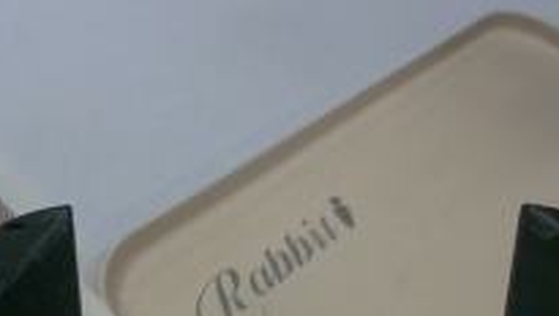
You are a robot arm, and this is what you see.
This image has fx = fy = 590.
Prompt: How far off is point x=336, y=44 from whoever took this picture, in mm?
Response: Around 414 mm.

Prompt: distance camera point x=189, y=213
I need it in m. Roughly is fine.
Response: Maybe 0.28 m.

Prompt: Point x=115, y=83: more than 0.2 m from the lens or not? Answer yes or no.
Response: yes

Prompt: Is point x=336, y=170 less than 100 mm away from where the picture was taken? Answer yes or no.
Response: no

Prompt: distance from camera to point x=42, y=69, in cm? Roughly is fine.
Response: Roughly 35 cm.

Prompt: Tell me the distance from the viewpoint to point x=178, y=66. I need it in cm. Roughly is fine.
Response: Around 37 cm.

